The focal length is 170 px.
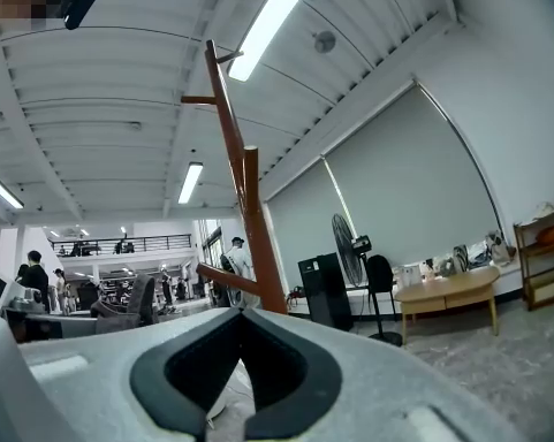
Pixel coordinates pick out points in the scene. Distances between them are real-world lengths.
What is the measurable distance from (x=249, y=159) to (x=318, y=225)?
9.521ft

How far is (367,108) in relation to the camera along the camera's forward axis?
200.5cm

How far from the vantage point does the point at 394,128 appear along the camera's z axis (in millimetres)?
1988

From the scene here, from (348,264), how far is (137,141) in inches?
112.63

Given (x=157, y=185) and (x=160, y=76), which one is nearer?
(x=160, y=76)

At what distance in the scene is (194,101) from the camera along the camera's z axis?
0.33 m

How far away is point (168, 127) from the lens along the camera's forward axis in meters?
1.73

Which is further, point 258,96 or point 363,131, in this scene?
point 363,131

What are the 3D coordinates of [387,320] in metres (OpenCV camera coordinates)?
(1.459, 1.243, 1.927)

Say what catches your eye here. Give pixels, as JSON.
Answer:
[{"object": "coat stand", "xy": [244, 214]}]

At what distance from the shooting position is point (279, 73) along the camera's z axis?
158.2 centimetres

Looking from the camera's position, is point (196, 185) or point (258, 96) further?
point (196, 185)

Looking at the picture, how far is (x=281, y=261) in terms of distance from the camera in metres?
3.67

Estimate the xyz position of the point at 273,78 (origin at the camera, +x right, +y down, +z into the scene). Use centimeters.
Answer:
(1.7, -156.4, 163.3)

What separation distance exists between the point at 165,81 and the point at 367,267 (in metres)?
2.78

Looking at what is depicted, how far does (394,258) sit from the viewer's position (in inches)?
83.14

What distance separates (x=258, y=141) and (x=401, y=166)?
2.00 meters

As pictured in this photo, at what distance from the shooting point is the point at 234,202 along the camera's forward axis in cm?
436.4
